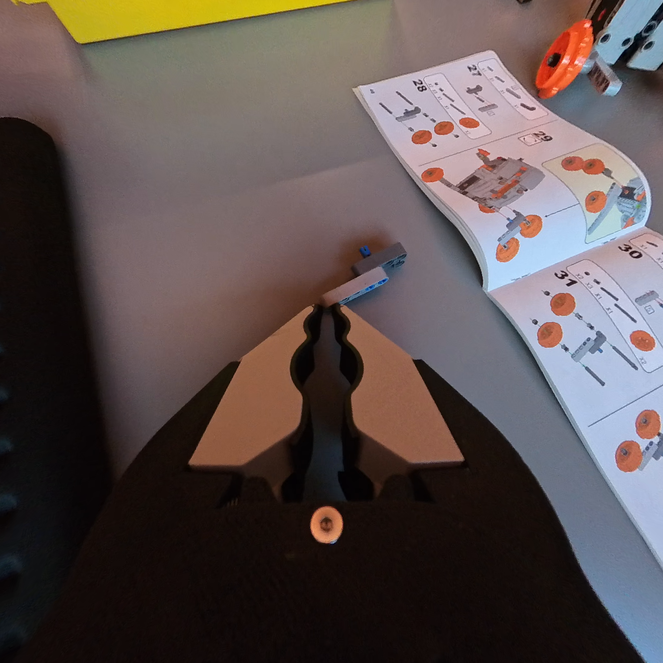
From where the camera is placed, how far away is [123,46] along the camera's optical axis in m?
0.214

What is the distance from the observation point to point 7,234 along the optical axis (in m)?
0.140

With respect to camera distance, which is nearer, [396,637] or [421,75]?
[396,637]

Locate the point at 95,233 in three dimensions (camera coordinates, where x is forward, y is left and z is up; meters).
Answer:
(0.166, 0.141, 0.058)

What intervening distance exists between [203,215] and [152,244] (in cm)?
3.5

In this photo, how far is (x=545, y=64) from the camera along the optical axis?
0.209 meters

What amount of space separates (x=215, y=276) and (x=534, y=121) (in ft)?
0.818

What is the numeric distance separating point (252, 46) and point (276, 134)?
9.5 centimetres

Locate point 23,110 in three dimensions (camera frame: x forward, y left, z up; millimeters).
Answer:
(191, 212, 152)

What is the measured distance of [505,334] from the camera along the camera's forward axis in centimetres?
15.8

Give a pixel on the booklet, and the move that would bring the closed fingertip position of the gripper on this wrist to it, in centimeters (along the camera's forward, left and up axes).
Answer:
(502, 172), offset (2.5, -11.1, 8.8)

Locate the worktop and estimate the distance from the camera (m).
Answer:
(201, 172), 0.183 m

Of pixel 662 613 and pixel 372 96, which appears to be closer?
pixel 662 613

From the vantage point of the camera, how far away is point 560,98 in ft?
0.714

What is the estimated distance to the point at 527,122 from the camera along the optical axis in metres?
0.201

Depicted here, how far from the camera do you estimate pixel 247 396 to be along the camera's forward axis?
0.082m

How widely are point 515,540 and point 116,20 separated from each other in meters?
0.363

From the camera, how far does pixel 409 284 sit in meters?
0.165

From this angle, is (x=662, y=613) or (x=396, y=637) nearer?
(x=396, y=637)
